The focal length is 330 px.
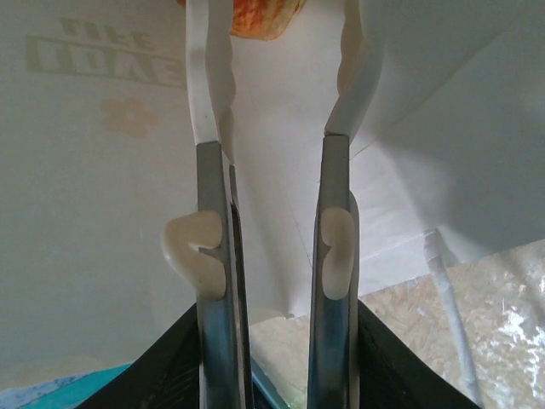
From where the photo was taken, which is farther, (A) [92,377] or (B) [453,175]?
(A) [92,377]

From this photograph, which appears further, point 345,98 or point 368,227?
point 368,227

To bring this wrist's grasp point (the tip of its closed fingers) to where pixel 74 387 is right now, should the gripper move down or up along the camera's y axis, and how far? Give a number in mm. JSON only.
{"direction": "down", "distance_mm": 264}

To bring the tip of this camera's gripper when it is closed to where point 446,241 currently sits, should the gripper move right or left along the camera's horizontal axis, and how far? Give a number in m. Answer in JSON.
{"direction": "right", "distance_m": 0.066}

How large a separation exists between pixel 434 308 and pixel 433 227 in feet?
0.117

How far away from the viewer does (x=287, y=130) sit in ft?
0.625

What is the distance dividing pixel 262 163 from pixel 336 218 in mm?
150

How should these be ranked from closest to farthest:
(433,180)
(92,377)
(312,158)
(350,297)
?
(350,297) → (433,180) → (312,158) → (92,377)

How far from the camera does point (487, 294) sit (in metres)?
0.120

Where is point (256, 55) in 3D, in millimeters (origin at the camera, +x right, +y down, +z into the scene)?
(-10, -88, 199)

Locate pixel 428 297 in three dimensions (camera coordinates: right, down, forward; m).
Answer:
(0.066, 0.040, 0.140)

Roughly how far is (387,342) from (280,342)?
20.5cm

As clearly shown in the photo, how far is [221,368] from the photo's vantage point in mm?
71

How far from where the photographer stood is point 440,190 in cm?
12.6

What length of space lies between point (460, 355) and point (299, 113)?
0.439ft

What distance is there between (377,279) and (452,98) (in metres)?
0.087

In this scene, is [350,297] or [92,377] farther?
[92,377]

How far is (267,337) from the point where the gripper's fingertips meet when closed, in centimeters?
19.2

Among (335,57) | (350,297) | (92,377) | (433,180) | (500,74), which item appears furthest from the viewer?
(92,377)

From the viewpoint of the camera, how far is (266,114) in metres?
0.204

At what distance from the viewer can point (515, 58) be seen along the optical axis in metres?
0.098

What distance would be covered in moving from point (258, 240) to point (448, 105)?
0.156 metres

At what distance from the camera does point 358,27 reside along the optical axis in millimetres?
92

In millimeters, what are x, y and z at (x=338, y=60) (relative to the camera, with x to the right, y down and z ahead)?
(30, -64, 151)

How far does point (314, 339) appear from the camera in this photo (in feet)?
0.233

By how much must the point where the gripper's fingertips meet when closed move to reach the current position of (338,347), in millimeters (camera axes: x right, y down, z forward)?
(12, -3, -27)

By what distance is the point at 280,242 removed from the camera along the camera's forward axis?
22.2 centimetres
